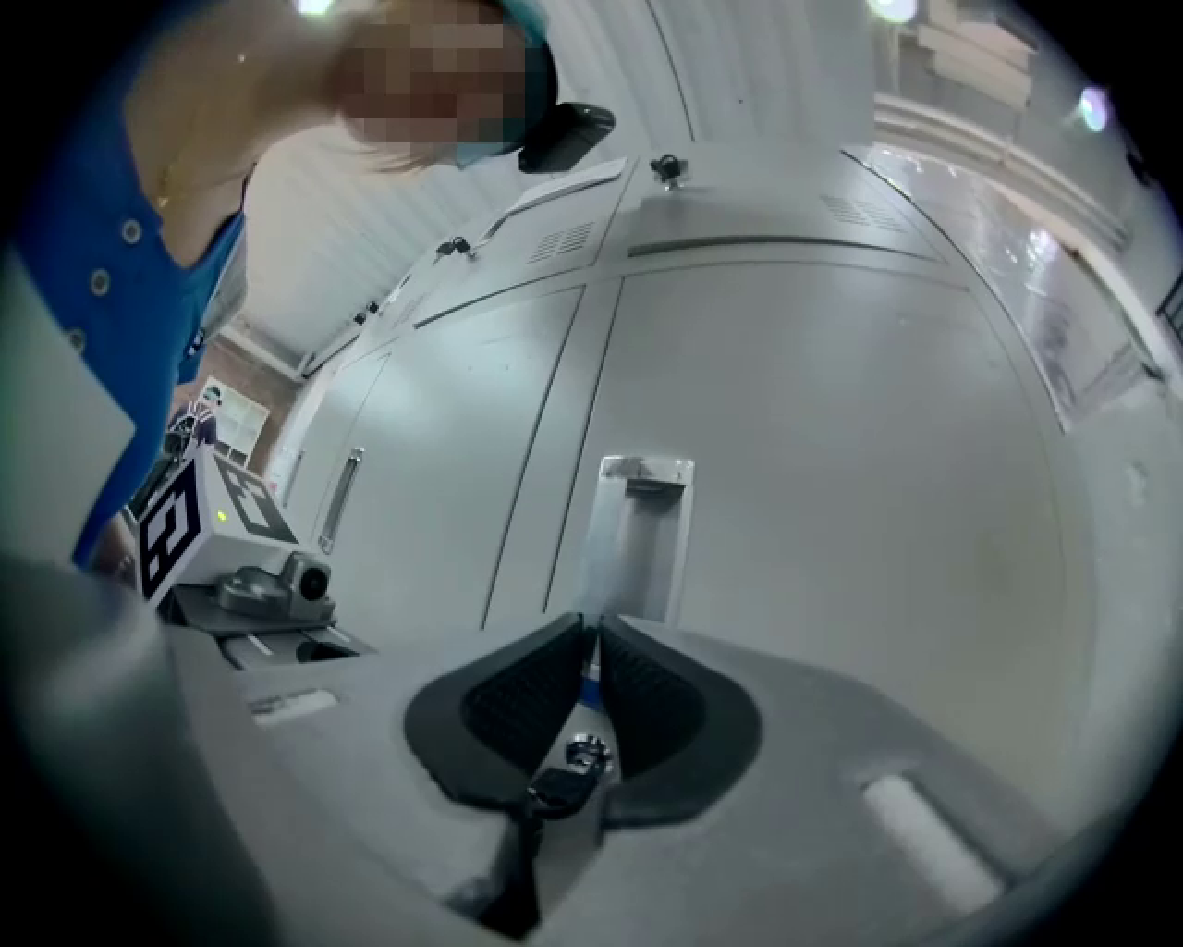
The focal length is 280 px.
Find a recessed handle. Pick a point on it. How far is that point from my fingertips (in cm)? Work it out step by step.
Where the fingertips would meet: at (576, 604), depth ≈ 10.7 cm
Recessed handle: at (646, 526), depth ≈ 10.9 cm
Ahead = object depth − fingertip depth = 10.9 − 10.7 = 0.2 cm
Right of the fingertips ≈ 2.8 cm
Down from the fingertips ≈ -3.2 cm
Total distance = √(ahead² + right² + down²) = √(0.2² + 2.8² + (-3.2)²) = 4.3 cm
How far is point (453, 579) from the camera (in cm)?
13.8
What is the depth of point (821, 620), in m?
0.076
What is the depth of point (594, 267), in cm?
19.9
